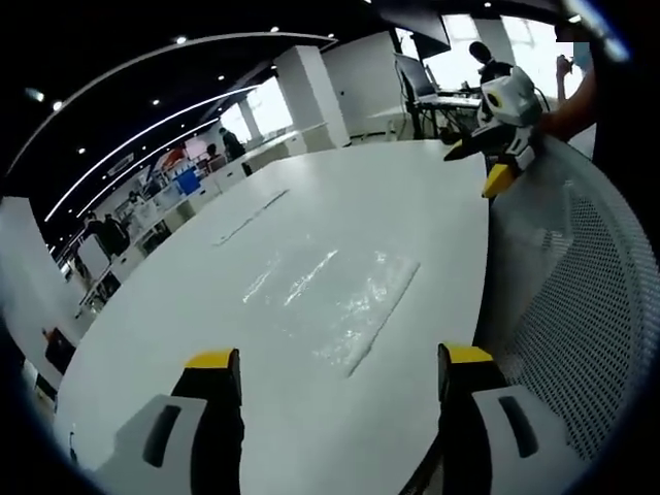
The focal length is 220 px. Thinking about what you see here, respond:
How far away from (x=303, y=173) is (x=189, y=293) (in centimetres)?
59.2

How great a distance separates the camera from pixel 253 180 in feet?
3.425

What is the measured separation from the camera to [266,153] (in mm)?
2723

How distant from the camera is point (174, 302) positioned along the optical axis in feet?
1.293

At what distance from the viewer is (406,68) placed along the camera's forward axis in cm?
67.5

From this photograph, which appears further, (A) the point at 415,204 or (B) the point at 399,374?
(A) the point at 415,204

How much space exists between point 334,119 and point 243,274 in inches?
165.49

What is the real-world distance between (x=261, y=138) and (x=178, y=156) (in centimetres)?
225.4

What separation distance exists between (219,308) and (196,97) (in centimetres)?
566.1

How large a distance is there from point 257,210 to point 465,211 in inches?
22.27

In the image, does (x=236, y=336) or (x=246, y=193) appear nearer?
(x=236, y=336)

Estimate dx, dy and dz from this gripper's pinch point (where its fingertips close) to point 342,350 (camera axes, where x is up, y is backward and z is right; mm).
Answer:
(-59, -92, 10)

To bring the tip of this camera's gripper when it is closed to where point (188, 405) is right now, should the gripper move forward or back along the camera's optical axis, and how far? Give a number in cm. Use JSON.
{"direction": "back", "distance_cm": 7.4}

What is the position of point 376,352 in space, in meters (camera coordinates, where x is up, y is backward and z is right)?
(-0.106, -0.202, 0.042)

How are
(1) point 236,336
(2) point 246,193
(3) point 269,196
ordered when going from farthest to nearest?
(2) point 246,193
(3) point 269,196
(1) point 236,336

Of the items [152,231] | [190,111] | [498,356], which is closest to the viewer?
[498,356]

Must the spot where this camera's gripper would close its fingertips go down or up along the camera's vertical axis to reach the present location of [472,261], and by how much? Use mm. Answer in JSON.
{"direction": "up", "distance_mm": 33}

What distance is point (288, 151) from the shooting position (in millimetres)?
2799

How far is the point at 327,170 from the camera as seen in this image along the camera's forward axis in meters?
0.735

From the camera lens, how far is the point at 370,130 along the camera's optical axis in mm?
4402

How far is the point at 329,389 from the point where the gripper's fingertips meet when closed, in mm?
108

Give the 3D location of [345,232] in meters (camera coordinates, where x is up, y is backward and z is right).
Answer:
(0.028, -0.390, 0.019)

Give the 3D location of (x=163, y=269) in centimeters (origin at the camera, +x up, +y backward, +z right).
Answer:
(-7.4, -57.4, -59.0)

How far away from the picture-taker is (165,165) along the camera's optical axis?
3.852 metres

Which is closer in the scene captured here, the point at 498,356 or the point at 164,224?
the point at 498,356

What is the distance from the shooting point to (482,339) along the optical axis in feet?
0.571

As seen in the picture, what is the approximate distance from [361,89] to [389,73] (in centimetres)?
76.5
